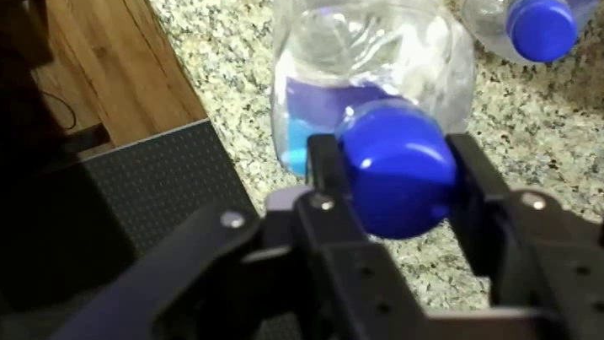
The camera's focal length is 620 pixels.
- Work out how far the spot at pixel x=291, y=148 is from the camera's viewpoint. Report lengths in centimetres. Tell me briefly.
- Around 21.0 centimeters.
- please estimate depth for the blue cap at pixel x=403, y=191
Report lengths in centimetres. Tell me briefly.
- 15.4 centimeters, roughly.
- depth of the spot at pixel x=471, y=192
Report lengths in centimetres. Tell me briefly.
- About 15.2 centimeters from the camera.
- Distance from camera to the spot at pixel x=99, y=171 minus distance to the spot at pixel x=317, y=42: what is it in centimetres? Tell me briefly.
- Looks like 146.4 centimeters.
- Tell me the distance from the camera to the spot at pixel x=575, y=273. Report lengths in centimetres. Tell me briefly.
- I'd say 10.0 centimeters.
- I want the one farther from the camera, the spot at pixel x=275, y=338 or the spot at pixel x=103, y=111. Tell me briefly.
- My answer is the spot at pixel x=275, y=338.
